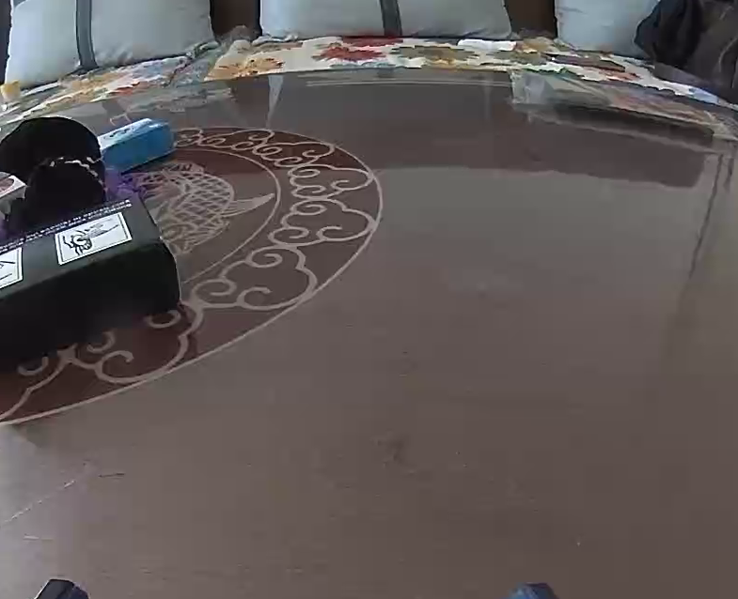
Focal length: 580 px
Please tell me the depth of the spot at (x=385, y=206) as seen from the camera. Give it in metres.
0.302 metres
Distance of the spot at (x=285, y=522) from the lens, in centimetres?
14.6 centimetres
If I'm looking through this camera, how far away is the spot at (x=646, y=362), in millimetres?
200 millimetres
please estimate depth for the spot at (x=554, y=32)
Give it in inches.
51.9 inches
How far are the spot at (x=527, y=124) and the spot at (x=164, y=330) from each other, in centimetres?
33.3 centimetres
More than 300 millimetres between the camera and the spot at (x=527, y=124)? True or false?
True
